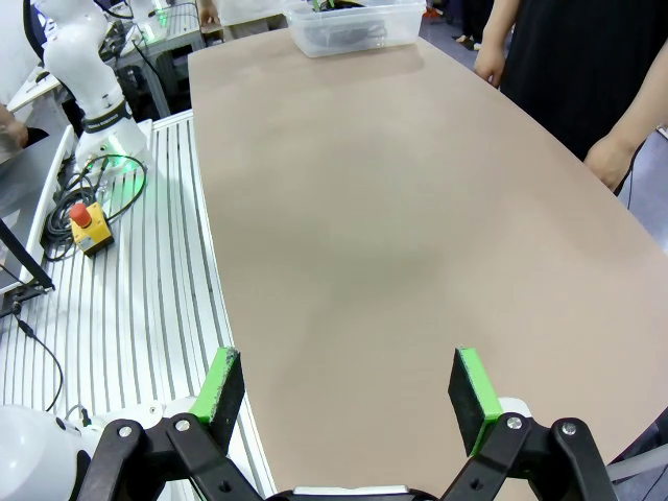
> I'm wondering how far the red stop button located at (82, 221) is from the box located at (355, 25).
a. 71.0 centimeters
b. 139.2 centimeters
a.
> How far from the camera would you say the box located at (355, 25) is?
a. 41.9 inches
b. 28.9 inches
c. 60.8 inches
b.
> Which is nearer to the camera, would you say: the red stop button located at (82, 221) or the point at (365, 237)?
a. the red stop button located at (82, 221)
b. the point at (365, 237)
b.
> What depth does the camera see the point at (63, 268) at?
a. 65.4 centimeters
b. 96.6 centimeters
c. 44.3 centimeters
a.
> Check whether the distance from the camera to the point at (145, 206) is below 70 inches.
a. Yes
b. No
a.
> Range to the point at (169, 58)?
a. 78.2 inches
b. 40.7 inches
a.
